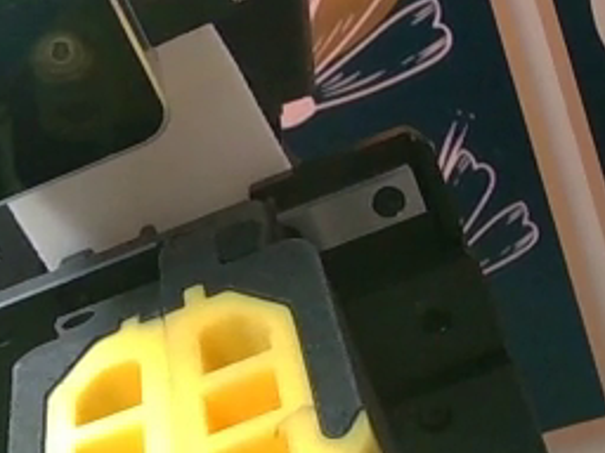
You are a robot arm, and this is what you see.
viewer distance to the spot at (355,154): 18 cm
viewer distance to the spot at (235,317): 14 cm
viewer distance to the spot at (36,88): 15 cm
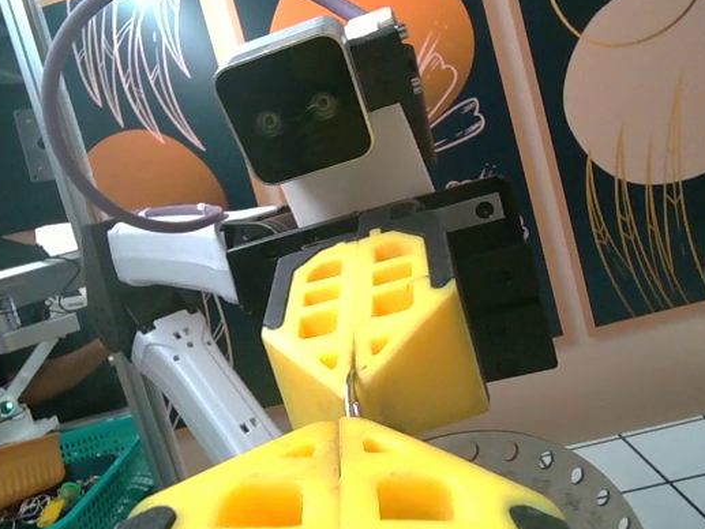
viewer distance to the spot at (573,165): 71 cm
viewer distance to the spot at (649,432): 66 cm
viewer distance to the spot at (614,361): 73 cm
